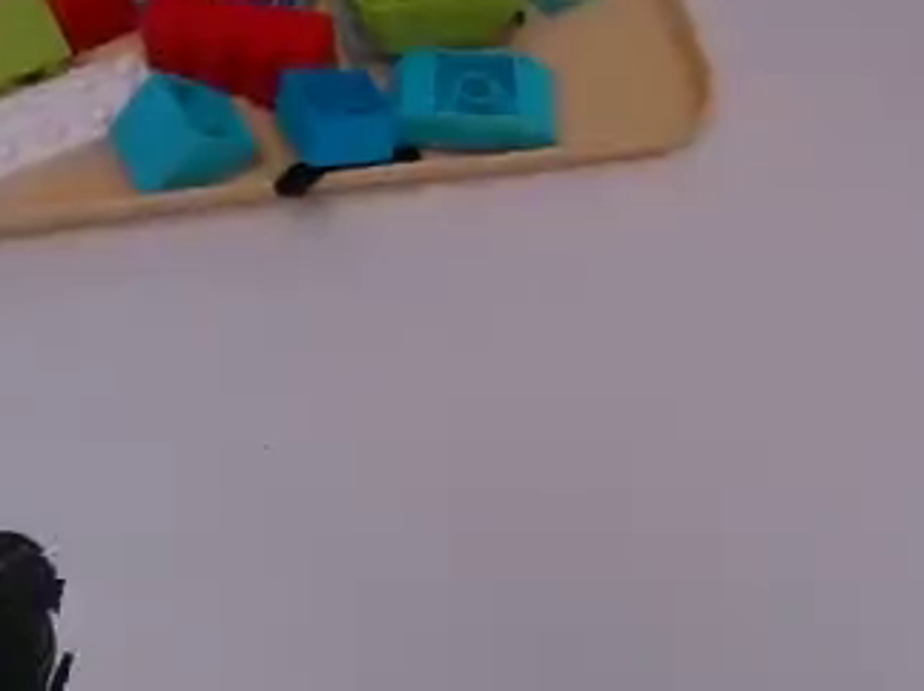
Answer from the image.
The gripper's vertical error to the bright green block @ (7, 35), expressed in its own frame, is 0.05 metres down.
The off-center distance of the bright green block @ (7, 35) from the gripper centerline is 0.21 metres left.
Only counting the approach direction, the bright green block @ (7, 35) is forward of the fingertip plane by 0.30 metres.
